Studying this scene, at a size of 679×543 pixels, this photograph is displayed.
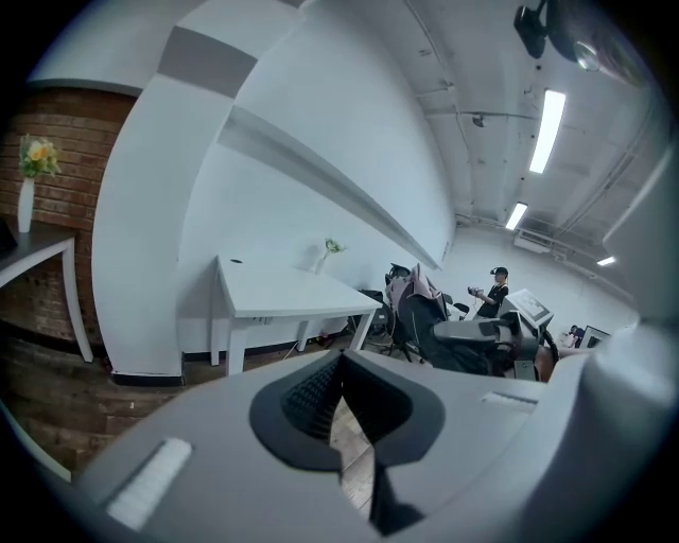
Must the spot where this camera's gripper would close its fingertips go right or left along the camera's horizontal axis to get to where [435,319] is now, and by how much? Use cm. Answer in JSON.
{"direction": "right", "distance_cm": 13.0}

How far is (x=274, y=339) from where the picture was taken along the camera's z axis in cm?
116.1

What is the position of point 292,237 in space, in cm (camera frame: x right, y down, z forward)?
(-31.3, -22.4, 103.3)

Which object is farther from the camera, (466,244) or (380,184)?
(466,244)

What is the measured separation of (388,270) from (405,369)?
2.12 meters

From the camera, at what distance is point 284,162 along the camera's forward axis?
0.83m

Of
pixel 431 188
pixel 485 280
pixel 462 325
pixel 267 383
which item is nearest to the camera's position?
pixel 267 383

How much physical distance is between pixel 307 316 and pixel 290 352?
960 millimetres

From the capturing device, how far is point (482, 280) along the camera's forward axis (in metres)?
3.46

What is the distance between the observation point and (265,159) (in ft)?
2.48

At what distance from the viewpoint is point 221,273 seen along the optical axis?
59.0cm

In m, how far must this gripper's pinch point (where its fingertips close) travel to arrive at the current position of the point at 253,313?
0.38

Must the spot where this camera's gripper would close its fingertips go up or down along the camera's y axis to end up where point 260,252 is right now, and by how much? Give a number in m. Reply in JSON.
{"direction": "up", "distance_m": 0.161}

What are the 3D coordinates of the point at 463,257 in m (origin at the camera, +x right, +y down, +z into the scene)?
(3.543, -0.380, 3.912)

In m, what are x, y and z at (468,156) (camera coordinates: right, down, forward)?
(2.149, -1.903, 1.889)

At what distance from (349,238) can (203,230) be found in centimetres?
108.6

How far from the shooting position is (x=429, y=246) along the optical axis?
8.591ft

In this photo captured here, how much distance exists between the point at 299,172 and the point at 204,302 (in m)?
0.98

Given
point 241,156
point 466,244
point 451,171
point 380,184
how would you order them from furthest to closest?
point 466,244 > point 451,171 > point 380,184 > point 241,156

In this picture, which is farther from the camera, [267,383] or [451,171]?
[451,171]

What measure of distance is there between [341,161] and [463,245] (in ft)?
15.50

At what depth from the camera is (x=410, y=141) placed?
4.719 ft

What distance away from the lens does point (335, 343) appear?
5.373 ft

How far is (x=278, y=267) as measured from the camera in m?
0.97

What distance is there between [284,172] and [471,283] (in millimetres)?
4880

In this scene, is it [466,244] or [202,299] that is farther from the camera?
[466,244]

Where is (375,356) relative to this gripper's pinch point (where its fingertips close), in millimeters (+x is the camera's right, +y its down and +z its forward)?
(15, 3, -15)
